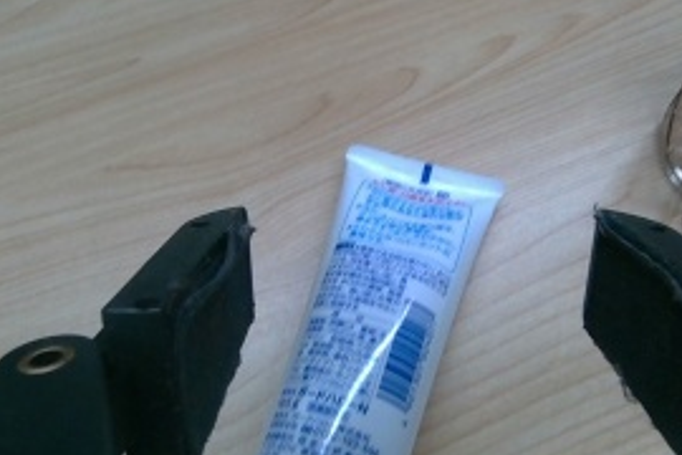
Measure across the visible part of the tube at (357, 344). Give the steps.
True size ~ 4.1 cm
Opposite edges: (305, 328), (436, 369)
Size in pixels = sqrt((436 - 305)**2 + (369 - 328)**2) = 137 px
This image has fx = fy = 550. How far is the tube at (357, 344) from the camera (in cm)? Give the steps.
Distance from the camera = focal length * true size / size in pixels = 550 * 4.1 / 137 = 16.5 cm
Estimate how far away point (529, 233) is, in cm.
20.8
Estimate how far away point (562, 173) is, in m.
0.221
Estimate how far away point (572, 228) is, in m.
0.209
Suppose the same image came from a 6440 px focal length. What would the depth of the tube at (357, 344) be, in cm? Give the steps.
Distance from the camera = focal length * true size / size in pixels = 6440 * 4.1 / 137 = 192.7 cm
